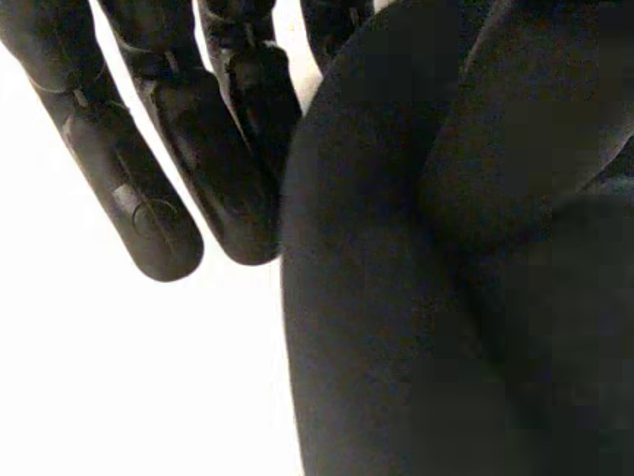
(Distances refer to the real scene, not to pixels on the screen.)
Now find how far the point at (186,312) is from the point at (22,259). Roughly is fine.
22 centimeters
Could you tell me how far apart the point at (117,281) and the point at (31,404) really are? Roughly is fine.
19 centimeters
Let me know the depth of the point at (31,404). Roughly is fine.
65 centimeters
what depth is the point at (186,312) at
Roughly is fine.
81 centimeters
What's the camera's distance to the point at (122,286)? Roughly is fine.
78 centimeters
